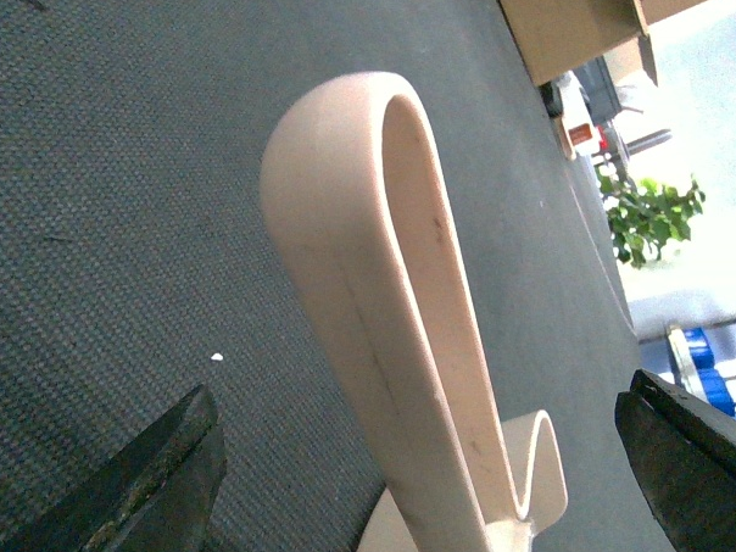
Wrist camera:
depth separation point (295, 399) to point (539, 399) ... 8.3 inches
lens-to-point (254, 332) distance ... 6.1 inches
measured depth of point (517, 318) ... 15.5 inches
